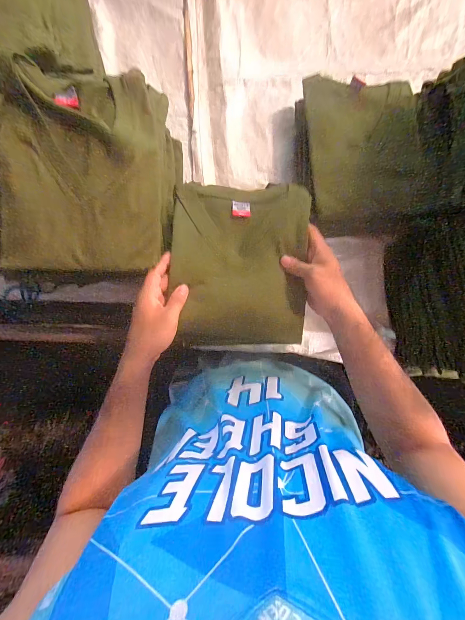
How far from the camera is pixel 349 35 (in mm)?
655

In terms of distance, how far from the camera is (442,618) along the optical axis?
0.513 ft

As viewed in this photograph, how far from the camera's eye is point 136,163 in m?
0.39

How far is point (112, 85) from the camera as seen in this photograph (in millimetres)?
395

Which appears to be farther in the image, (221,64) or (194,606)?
(221,64)

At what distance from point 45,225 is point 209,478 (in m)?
0.37

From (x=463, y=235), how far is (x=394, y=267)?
0.14 meters

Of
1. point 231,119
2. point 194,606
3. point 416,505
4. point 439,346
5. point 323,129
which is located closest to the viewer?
point 194,606

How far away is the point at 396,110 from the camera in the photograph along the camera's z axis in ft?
1.82

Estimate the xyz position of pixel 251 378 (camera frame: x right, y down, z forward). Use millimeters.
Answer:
(32, 114, 467)

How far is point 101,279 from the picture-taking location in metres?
0.62

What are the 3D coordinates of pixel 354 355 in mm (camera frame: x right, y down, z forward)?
(186, 69, 431)

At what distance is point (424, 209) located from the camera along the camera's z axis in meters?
0.53

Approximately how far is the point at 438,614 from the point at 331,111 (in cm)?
67.1

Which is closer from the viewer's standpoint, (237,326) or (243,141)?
(237,326)

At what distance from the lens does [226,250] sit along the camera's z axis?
1.532 ft

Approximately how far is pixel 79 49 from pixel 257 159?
37.8 centimetres

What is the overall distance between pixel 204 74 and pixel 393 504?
0.81m

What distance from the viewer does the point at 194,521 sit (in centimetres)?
22.6

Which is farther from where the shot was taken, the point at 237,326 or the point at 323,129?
the point at 323,129

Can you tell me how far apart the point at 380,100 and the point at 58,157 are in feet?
1.94

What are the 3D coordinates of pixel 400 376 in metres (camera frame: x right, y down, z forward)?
(0.240, 0.095, 0.404)

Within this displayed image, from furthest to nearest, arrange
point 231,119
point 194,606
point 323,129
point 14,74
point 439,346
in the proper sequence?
1. point 231,119
2. point 323,129
3. point 439,346
4. point 14,74
5. point 194,606
